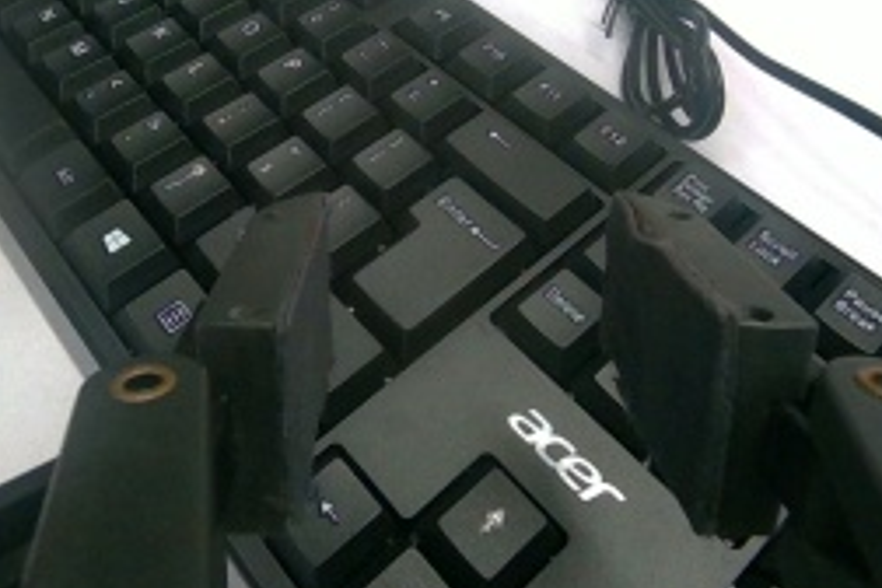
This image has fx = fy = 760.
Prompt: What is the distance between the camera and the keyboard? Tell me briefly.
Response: Approximately 19.4 centimetres.

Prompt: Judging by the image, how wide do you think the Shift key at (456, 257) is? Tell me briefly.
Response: 1.9 centimetres

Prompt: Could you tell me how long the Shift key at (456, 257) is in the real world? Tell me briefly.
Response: Maybe 3.4 centimetres.

